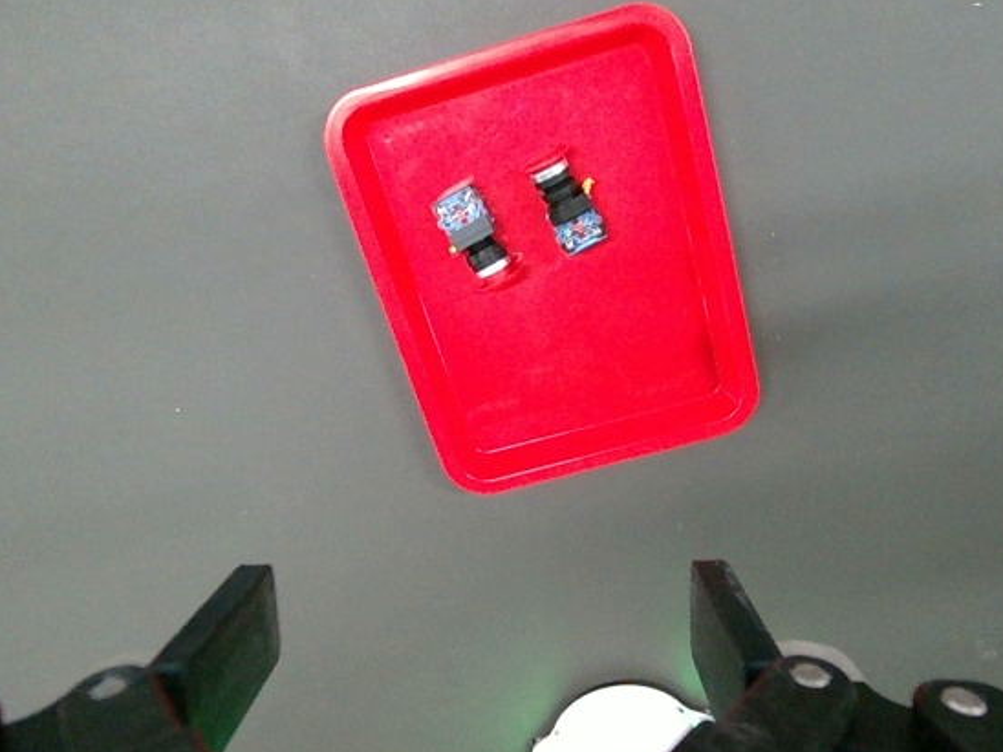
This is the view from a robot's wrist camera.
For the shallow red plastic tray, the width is 26.4 cm.
